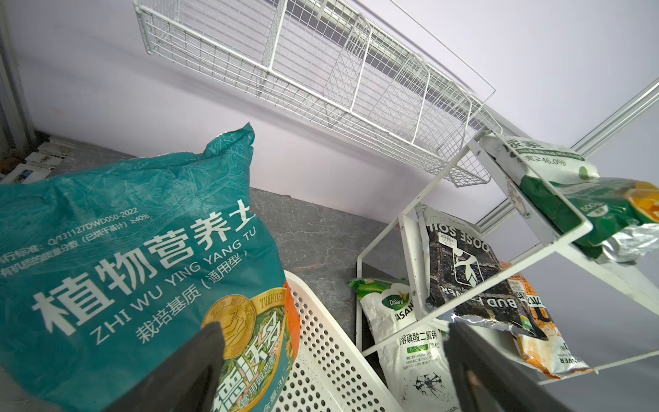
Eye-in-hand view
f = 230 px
Compute the distance along the gripper's forward axis from the finger tips to the teal soil bag located at (125, 250). Round it. Tell me briefly.
0.08 metres.

How big is the sideways gap from the hand to the teal soil bag located at (125, 250), and which way? Round it. Tell me briefly.
Best guess: 0.16 metres left.

